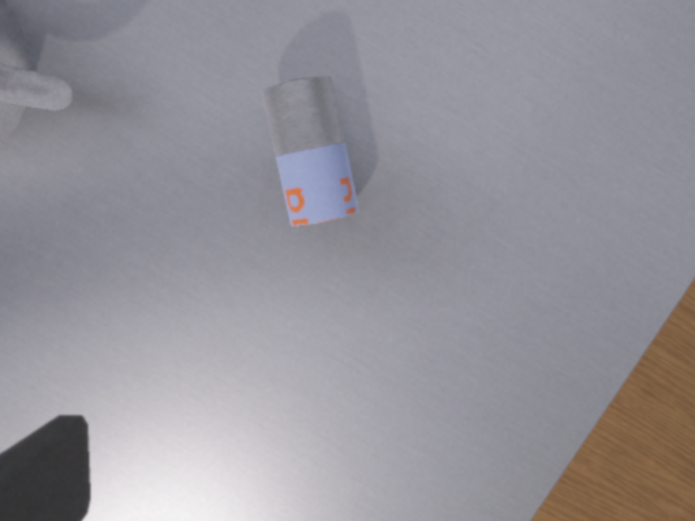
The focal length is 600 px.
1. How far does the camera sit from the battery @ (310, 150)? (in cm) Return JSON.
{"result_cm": 20.7}
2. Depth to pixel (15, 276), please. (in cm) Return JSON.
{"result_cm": 24.0}
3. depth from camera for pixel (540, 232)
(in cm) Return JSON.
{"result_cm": 23.9}
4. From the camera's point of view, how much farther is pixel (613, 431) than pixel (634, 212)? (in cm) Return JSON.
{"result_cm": 79.6}
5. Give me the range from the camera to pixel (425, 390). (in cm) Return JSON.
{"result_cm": 24.9}
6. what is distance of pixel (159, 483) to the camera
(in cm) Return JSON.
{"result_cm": 25.6}
